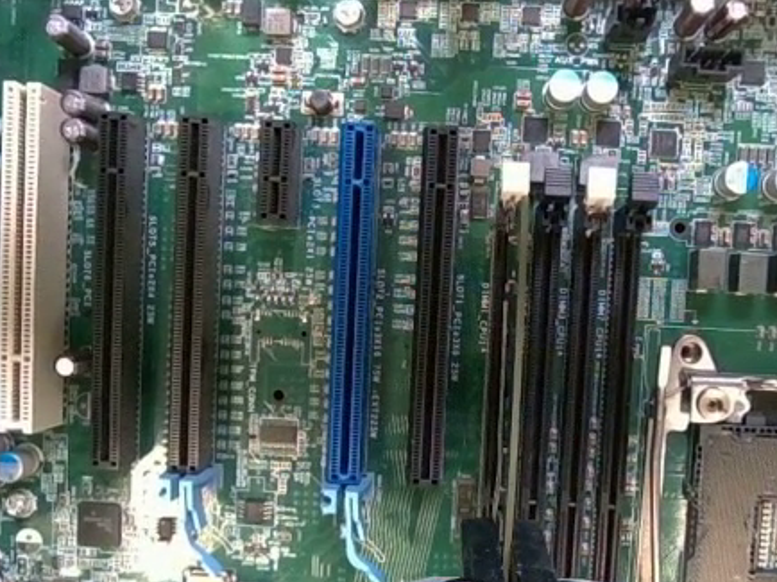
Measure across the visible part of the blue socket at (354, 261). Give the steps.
Real span ≈ 9.0 cm
Opposite edges: (345, 486), (361, 121)
Apparent span = sqrt((361 - 345)^2 + (486 - 121)^2) = 365 px
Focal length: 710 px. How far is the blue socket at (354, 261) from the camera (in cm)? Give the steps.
Depth = focal length * real span / apparent span = 710 * 9.0 / 365 = 17.5 cm
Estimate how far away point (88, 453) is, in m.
0.186
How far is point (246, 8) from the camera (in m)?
0.179
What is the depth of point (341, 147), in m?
0.175
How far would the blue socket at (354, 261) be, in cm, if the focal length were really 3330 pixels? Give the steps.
Depth = focal length * real span / apparent span = 3330 * 9.0 / 365 = 82.1 cm
